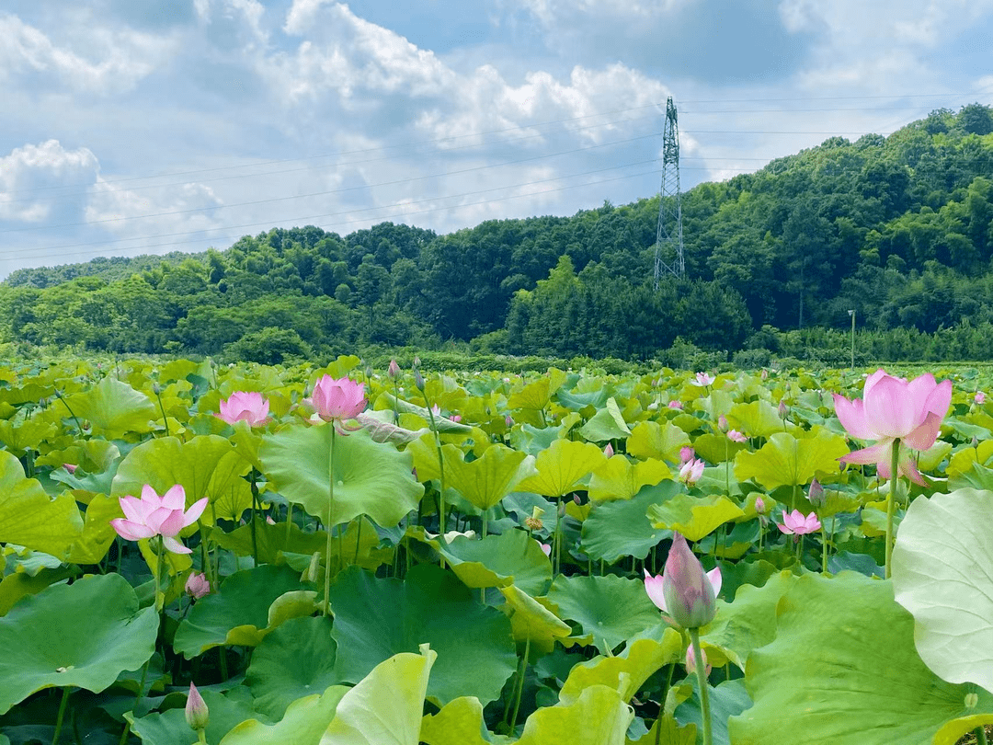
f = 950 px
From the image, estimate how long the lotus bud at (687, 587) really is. 0.13 m
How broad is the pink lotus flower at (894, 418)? 0.20 m
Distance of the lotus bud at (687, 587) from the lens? 1.31 m
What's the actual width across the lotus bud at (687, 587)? 0.07 m
